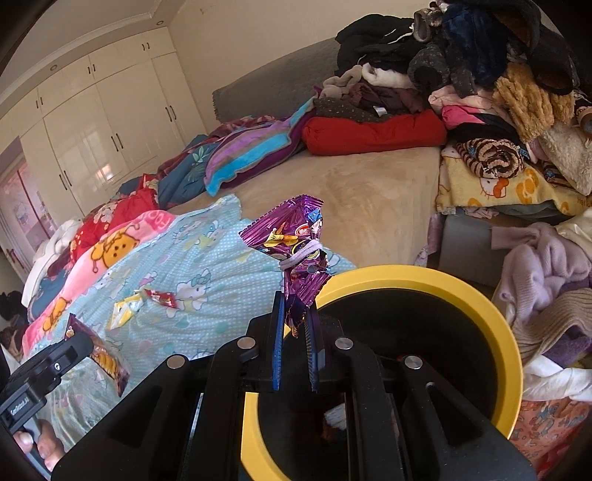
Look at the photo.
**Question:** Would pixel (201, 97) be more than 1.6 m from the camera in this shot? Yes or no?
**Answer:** yes

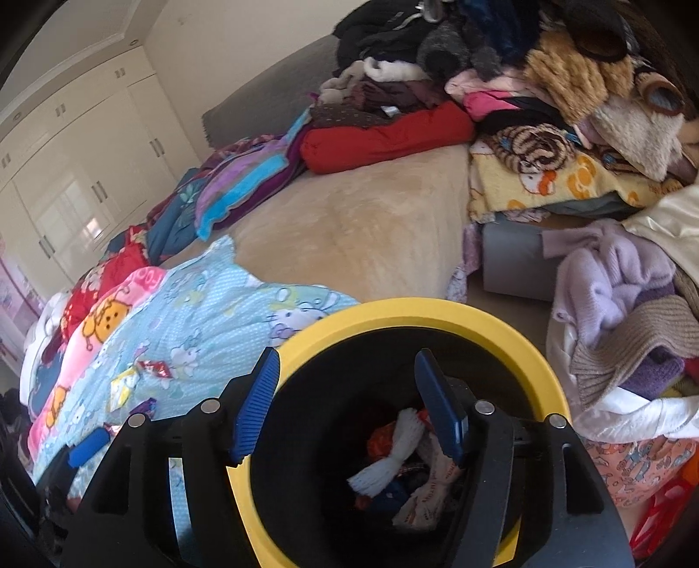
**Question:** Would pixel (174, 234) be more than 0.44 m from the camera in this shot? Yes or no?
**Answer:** yes

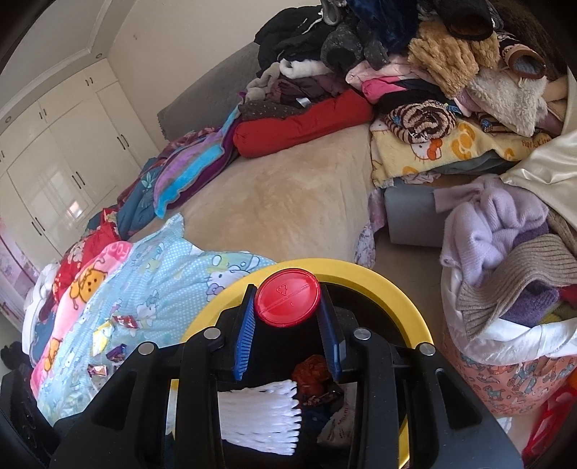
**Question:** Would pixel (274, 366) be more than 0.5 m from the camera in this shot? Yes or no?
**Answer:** no

